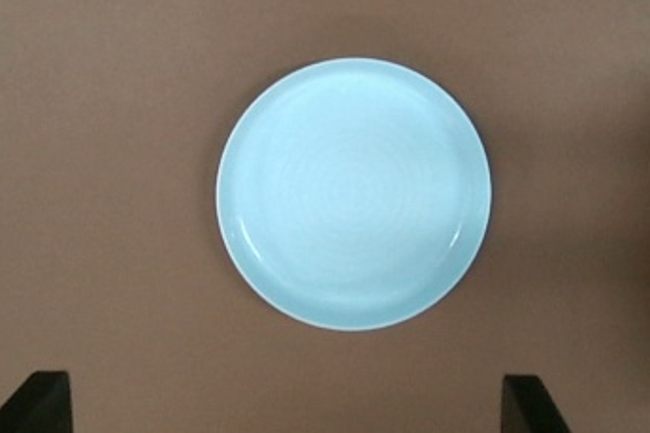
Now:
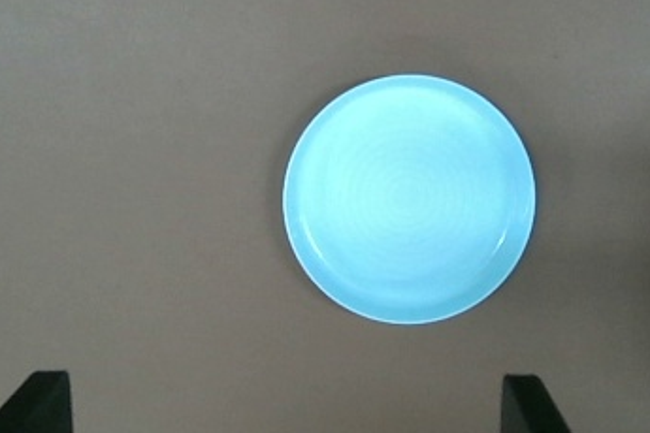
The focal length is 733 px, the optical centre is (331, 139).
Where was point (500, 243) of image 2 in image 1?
[455, 238]
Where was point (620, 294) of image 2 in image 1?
[585, 288]
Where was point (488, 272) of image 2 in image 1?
[443, 269]
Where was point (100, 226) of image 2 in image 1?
[16, 235]
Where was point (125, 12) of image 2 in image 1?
out of view
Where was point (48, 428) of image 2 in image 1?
on the gripper
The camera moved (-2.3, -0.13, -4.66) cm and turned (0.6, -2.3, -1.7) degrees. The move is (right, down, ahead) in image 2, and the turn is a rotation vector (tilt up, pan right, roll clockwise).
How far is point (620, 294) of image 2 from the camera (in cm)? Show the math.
Match in image 1: (585, 288)
Lens distortion: small
Corrected for the turn = (585, 288) rotated by (-0.6, 2.3, 1.7) degrees = (614, 306)
Parallax in y = 306 - 294 = 12 px
Pixels from centre = 306 - 139 = 167 px
Depth = (focal length × move down - pixels from centre × move ahead) / parallax = (733 × (-0.13) - 167 × (-4.66)) / 12 = (-95.29 - (-778.22)) / 12 = 682.93 / 12 = 56.9 cm
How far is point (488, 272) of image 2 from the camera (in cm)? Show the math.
Match in image 1: (443, 269)
Lens distortion: small
Corrected for the turn = (443, 269) rotated by (-0.6, 2.3, 1.7) degrees = (469, 282)
Parallax in x = 469 - 488 = -19 px
Pixels from centre = 469 - 331 = 138 px
Depth = (focal length × move right - pixels from centre × move ahead) / parallax = (733 × (-2.3) - 138 × (-4.66)) / (-19) = (-1685.9 - (-643.08)) / (-19) = -1042.82 / (-19) = 54.9 cm
